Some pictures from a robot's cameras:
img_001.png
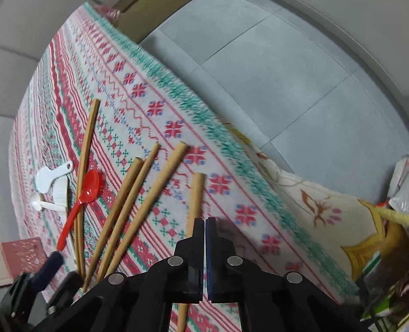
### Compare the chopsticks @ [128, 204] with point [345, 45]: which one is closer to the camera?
chopsticks @ [128, 204]

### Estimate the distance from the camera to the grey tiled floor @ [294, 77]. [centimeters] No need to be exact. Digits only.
39

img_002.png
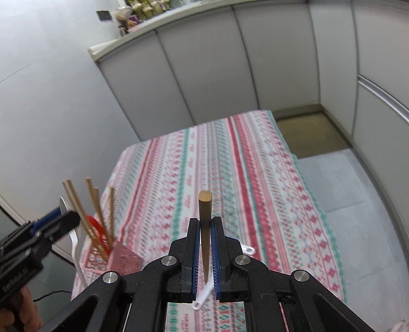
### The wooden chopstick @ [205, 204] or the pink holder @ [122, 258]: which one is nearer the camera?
wooden chopstick

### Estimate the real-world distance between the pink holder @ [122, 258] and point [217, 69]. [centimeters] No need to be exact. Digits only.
92

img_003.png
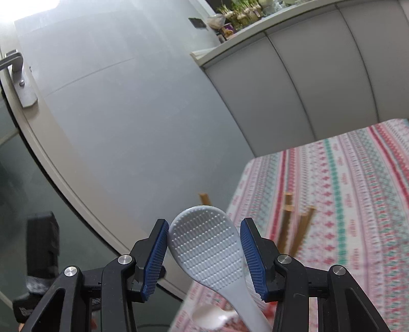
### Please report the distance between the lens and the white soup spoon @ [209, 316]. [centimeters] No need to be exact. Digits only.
18

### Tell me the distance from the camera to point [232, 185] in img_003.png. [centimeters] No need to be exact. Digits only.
90

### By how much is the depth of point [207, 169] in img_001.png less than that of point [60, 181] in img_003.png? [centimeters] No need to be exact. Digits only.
15

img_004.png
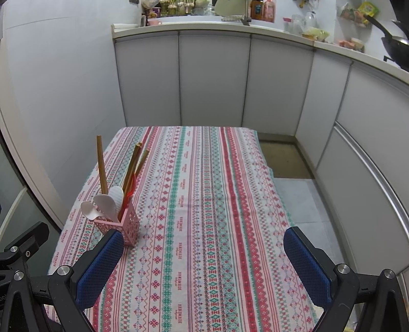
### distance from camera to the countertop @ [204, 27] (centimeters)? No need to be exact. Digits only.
78

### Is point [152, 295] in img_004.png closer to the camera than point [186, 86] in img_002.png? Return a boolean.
True

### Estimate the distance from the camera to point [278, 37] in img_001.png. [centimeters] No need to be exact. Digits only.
40

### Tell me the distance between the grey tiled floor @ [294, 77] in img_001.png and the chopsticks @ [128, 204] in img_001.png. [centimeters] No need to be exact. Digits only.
45

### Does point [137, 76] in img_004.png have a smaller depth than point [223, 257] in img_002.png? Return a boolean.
False

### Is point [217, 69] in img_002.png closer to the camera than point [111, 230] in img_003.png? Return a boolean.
False

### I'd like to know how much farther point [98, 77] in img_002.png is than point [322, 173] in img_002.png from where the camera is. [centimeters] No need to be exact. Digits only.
11

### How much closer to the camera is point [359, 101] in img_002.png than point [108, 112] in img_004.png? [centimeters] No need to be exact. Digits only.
42

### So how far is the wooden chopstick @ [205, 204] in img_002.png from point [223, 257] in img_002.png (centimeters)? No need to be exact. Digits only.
3

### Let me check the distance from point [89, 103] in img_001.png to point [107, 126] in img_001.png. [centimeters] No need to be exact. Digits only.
6

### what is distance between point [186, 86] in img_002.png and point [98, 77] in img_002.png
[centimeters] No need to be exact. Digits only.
51

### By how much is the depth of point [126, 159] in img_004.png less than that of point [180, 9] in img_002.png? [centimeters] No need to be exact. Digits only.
37

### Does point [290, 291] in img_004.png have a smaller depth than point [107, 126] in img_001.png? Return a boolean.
False

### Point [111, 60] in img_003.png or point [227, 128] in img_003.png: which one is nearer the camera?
point [111, 60] in img_003.png

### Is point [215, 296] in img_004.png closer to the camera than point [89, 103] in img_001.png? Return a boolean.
False

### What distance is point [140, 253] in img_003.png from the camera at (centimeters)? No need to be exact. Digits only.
7

